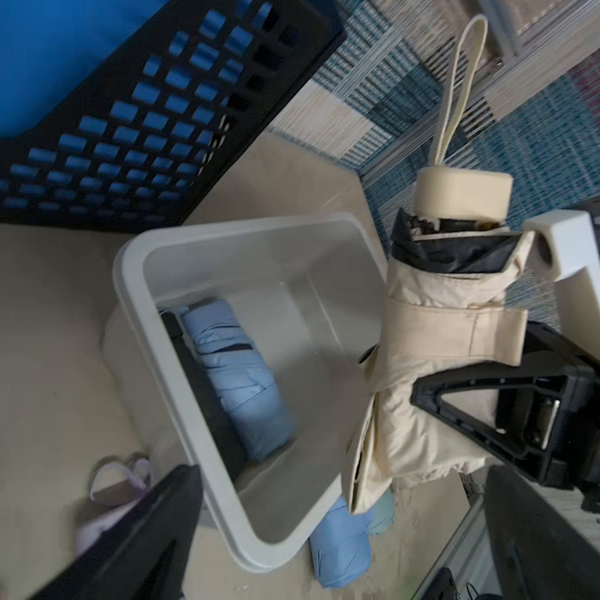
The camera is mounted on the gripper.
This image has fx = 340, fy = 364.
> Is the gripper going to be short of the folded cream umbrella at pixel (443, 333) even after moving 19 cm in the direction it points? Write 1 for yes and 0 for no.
0
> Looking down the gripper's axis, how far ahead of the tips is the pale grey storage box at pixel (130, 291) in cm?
11.3 cm
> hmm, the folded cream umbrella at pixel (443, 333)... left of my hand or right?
right
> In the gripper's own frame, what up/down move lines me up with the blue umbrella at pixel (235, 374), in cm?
down by 13.4 cm
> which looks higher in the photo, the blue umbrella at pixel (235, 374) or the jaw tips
the blue umbrella at pixel (235, 374)
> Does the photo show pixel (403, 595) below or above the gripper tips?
below
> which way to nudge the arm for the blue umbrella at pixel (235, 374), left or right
left
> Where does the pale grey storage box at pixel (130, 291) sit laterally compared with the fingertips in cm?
left by 12.6 cm
